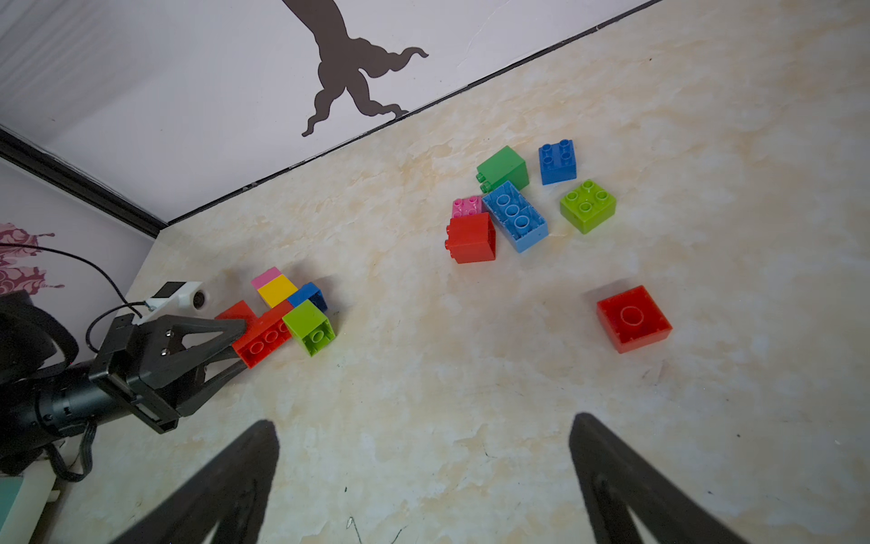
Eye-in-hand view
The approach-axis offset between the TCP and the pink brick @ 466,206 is twenty-five centimetres.
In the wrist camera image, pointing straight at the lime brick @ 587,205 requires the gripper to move up.
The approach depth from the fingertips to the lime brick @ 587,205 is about nineteen centimetres.
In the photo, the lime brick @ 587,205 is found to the right of the gripper.
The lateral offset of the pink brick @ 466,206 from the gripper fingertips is four centimetres to the right.
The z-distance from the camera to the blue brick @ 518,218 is twenty-eight centimetres.
